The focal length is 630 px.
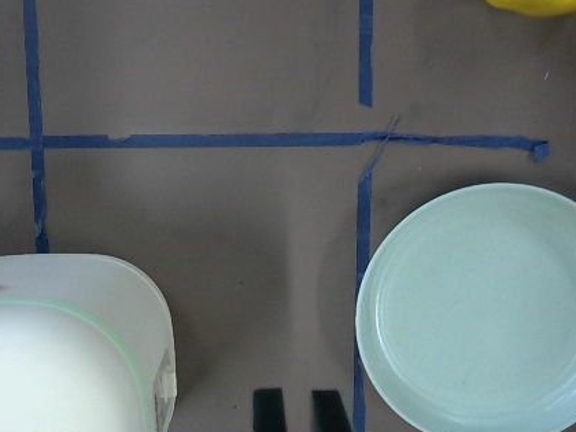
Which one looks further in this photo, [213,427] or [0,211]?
[213,427]

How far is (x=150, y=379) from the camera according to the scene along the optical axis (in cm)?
35.9

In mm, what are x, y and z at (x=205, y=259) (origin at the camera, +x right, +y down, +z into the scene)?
(-63, 33, 482)

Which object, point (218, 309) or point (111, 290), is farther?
point (218, 309)

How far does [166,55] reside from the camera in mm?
455

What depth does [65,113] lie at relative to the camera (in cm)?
46.0

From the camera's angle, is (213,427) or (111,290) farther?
(213,427)

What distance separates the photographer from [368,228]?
1.577ft

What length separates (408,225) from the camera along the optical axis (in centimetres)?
46.9

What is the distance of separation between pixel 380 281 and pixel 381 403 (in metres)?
0.103

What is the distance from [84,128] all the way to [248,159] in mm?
125

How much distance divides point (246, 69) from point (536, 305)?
0.279m

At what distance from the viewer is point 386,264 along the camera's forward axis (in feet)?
1.548

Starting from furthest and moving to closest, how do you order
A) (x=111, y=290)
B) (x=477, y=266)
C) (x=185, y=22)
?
(x=477, y=266)
(x=185, y=22)
(x=111, y=290)

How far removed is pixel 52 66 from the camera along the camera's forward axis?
1.489 feet

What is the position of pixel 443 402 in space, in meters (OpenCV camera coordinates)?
(0.119, 0.143, 0.499)

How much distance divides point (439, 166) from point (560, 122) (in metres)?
0.091

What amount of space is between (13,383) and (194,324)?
0.640 feet

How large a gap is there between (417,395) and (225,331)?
155 mm

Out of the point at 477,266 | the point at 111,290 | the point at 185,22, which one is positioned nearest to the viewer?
the point at 111,290

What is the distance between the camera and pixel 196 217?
476mm

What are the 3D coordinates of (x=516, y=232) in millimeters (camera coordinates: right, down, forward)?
(167, 12, 476)

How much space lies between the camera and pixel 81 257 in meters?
0.455
